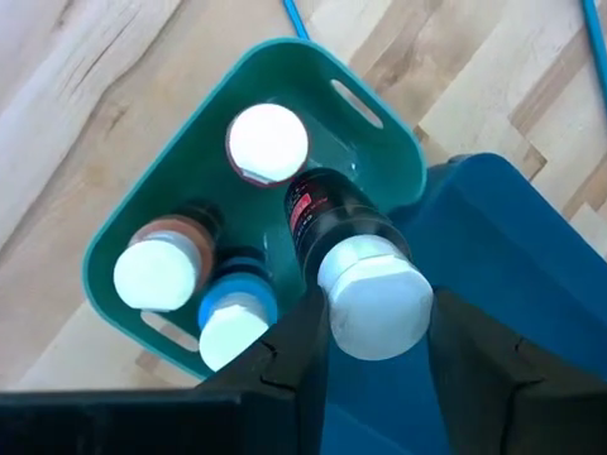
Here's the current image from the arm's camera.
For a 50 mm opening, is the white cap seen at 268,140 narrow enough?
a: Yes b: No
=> a
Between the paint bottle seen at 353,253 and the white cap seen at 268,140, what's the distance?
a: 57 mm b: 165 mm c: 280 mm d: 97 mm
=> a
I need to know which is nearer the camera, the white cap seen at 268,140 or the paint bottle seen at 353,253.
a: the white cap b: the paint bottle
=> b
